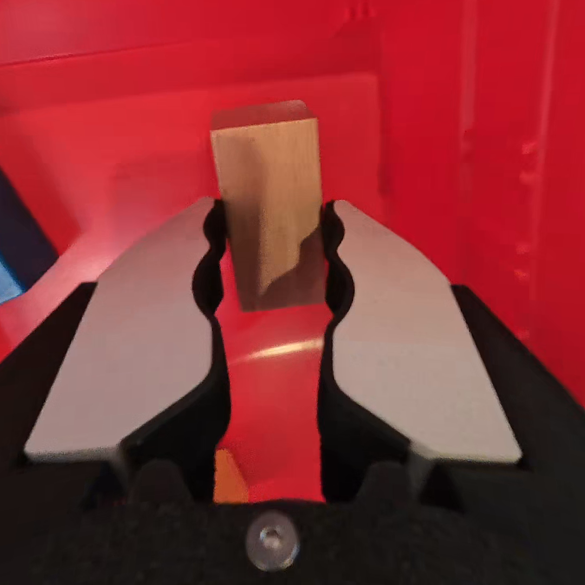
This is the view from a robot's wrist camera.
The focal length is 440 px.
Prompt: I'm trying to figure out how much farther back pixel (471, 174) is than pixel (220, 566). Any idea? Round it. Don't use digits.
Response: Six centimetres.

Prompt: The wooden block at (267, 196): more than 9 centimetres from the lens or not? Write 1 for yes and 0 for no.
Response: 1

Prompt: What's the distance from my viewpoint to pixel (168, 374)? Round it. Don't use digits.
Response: Seven centimetres.

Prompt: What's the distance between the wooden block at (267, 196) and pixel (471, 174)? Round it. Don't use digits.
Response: Six centimetres.

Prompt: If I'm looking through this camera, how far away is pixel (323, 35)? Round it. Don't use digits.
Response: Fourteen centimetres.

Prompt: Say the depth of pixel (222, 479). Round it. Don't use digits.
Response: Twenty centimetres.

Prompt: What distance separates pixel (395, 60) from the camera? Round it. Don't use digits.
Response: Thirteen centimetres.

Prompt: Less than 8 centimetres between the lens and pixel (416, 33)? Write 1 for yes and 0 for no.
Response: 0

